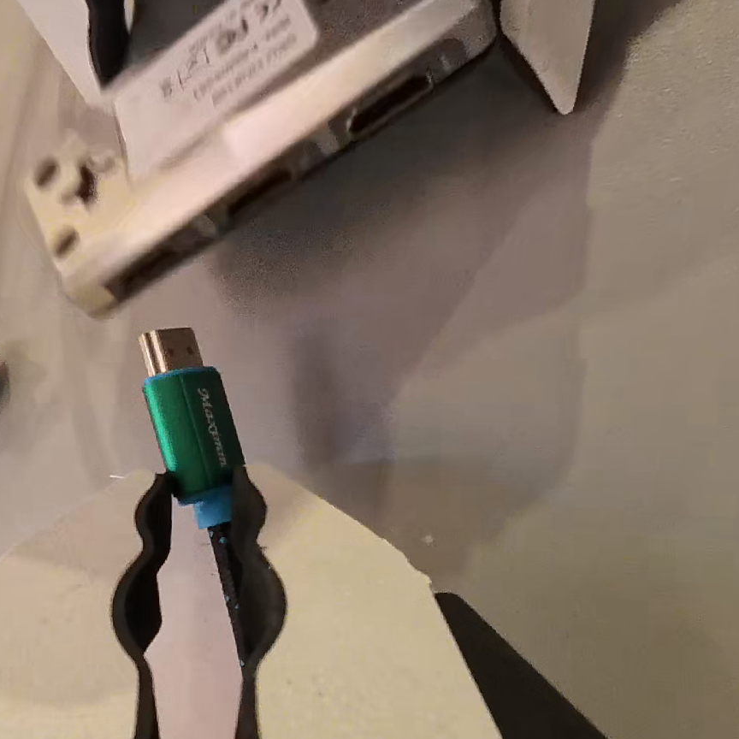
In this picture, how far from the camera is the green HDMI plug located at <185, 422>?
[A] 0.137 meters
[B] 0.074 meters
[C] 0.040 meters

[A] 0.137 meters

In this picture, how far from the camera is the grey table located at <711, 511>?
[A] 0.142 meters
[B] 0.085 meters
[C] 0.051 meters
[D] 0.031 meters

[A] 0.142 meters

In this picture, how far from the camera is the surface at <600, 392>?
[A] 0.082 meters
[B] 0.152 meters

[B] 0.152 meters

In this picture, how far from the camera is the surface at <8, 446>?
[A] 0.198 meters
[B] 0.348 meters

[A] 0.198 meters

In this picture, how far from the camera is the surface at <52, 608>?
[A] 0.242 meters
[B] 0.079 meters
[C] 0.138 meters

[B] 0.079 meters

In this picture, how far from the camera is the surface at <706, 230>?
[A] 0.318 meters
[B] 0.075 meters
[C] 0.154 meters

[C] 0.154 meters

